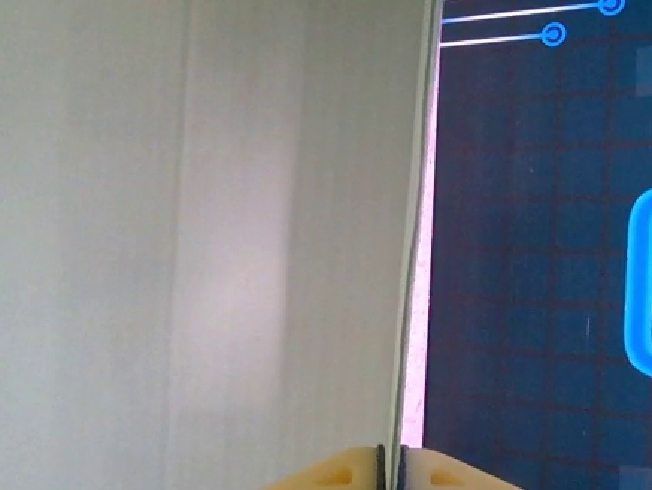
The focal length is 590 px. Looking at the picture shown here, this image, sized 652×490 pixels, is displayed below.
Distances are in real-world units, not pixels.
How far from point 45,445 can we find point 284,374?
9.7 cm

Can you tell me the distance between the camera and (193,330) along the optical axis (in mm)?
194

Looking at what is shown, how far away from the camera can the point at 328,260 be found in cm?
17.7

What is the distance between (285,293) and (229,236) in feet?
0.085

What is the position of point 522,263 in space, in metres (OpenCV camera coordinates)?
(0.144, 0.014, 0.415)

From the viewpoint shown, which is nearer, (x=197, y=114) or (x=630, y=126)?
(x=197, y=114)

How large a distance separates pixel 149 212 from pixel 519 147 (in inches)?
12.04

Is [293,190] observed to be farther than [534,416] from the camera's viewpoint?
No

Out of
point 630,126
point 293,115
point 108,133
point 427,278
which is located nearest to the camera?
point 293,115

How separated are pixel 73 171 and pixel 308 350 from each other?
100 mm

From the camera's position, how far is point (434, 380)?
44.0 centimetres

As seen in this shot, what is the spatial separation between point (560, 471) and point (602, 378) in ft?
0.240

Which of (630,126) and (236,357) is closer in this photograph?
(236,357)

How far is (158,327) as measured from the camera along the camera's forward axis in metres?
0.198

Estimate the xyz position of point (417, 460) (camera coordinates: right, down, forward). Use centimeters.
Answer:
(1.3, 3.1, 8.3)

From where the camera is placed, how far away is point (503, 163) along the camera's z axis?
425 mm

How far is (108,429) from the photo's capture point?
206 mm

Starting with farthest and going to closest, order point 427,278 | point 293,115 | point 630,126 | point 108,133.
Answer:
point 427,278 > point 630,126 > point 108,133 > point 293,115

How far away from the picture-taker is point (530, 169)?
0.416m

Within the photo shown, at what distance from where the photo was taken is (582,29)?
1.329 ft

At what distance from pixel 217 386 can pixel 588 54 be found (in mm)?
356

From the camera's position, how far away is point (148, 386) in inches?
7.89

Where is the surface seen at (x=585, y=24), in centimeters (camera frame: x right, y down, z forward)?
(18.5, -15.7, 40.4)
